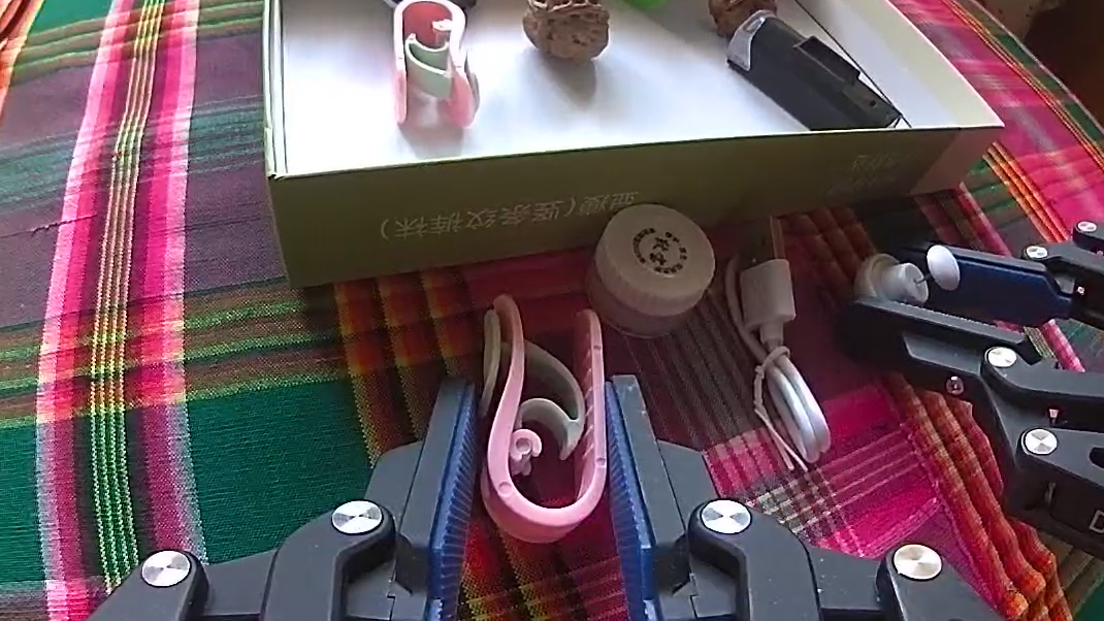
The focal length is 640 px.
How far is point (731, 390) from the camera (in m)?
0.142
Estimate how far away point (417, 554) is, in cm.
7.3
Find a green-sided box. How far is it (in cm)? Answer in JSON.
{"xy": [401, 177], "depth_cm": 11.8}
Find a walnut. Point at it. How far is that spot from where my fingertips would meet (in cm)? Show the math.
Where the fingertips would meet: pixel (535, 400), depth ≈ 13.1 cm
Walnut: pixel (567, 24), depth ≈ 18.8 cm
Forward = object depth - fingertip depth = 18.8 - 13.1 = 5.7 cm
Right of the fingertips ≈ 1.0 cm
Down from the fingertips ≈ -9.9 cm
Distance = sqrt(forward^2 + right^2 + down^2) = sqrt(5.7^2 + 1.0^2 + (-9.9)^2) = 11.5 cm
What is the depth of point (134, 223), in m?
0.140
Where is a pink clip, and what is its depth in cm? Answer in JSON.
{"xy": [430, 28], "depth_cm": 18.8}
